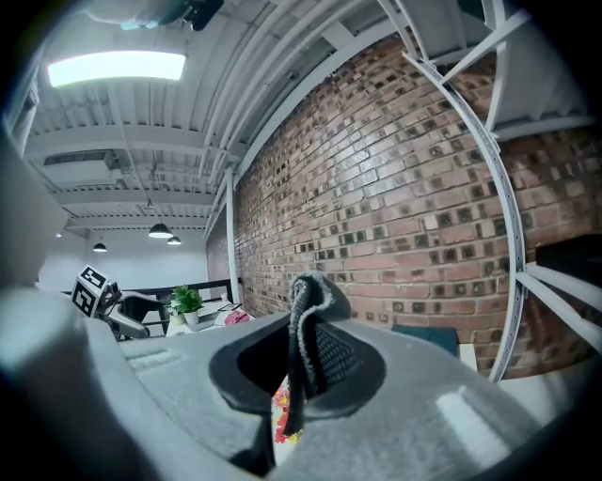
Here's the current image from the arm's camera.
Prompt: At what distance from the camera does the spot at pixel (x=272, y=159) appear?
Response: 116.5 centimetres

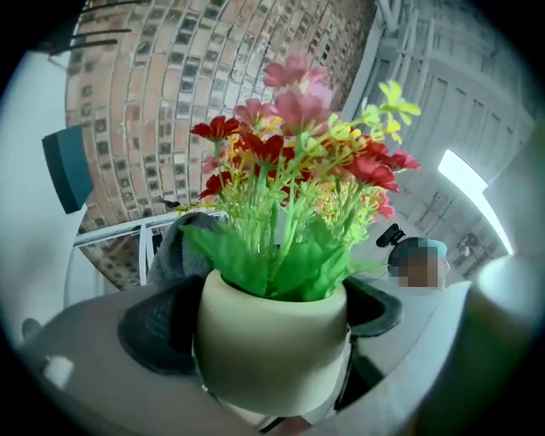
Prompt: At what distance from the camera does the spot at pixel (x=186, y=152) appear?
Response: 45.0 centimetres

